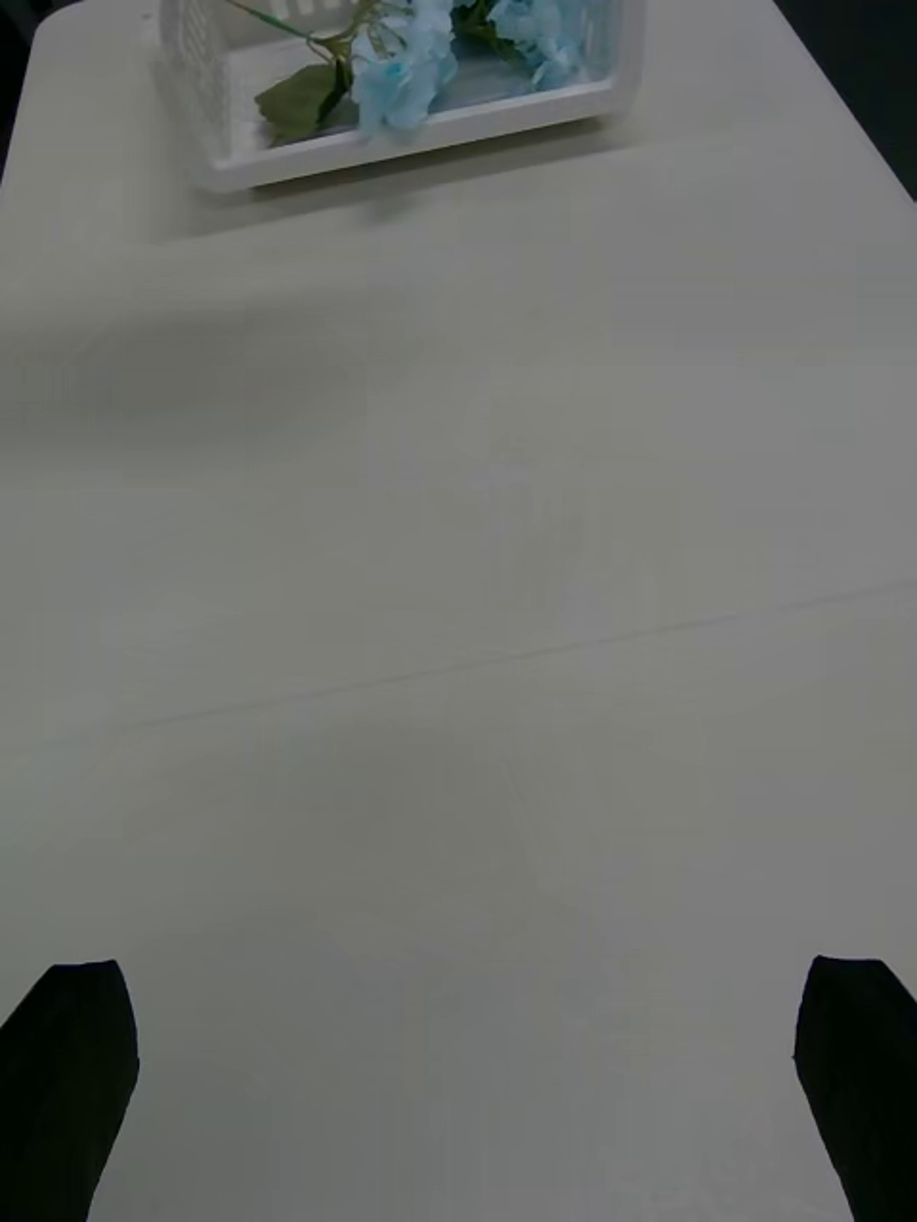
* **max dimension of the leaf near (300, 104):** 7.4 cm
